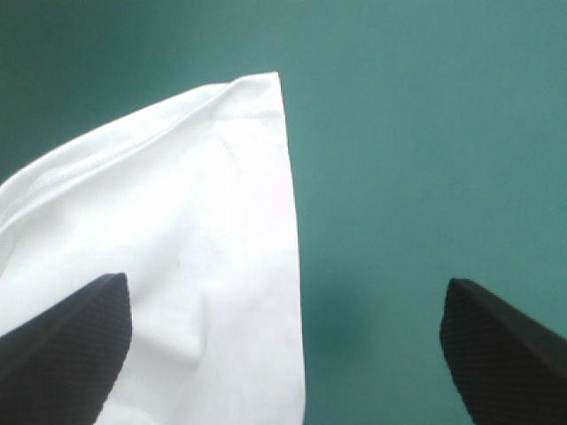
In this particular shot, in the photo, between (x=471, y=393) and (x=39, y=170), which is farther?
(x=39, y=170)

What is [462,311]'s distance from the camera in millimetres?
110

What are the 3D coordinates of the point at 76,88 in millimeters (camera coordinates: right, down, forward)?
(-106, -54, 228)

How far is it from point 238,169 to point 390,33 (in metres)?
0.11

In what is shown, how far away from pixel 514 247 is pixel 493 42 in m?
0.11

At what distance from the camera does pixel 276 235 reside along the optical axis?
219 mm

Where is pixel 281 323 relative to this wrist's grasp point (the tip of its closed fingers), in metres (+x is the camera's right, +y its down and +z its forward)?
(-0.002, 0.031, 0.088)

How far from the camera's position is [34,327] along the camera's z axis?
8.9 cm

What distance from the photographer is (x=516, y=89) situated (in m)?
0.24

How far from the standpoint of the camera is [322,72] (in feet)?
0.77

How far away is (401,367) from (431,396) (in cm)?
1.9

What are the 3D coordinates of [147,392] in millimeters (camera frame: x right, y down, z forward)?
(-62, 92, 202)

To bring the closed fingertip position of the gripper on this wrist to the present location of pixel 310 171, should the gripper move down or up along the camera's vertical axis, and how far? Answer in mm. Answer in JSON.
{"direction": "up", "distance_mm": 43}

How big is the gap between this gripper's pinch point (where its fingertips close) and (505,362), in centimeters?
5.4

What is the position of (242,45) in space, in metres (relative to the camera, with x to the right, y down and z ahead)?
(-0.022, -0.079, 0.236)

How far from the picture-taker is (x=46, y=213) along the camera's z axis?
0.677 feet

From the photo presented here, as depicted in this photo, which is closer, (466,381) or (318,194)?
(466,381)

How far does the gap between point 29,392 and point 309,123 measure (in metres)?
0.18

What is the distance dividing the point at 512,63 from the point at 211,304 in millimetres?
203

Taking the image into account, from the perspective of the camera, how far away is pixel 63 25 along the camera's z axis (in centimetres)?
23.4

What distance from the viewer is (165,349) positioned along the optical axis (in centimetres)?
20.1

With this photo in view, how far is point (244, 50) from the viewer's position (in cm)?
23.6

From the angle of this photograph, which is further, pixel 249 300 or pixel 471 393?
pixel 249 300

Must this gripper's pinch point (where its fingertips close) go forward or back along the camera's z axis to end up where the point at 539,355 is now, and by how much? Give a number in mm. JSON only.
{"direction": "back", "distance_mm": 41}

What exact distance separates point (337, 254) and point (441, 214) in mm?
57
